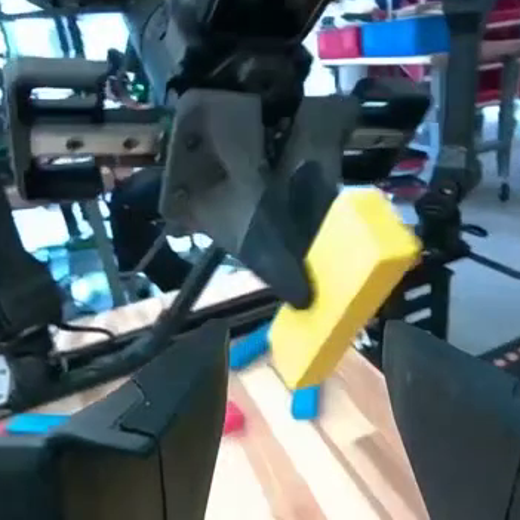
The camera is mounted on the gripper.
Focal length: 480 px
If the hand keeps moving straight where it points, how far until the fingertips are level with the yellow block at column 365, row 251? approx. 0.024 meters
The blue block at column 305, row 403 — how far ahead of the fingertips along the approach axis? approx. 0.312 meters
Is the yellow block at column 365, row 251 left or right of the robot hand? right
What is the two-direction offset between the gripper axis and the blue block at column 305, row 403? right 0.030 meters, then down 0.251 meters
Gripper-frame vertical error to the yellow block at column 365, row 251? up 0.014 meters
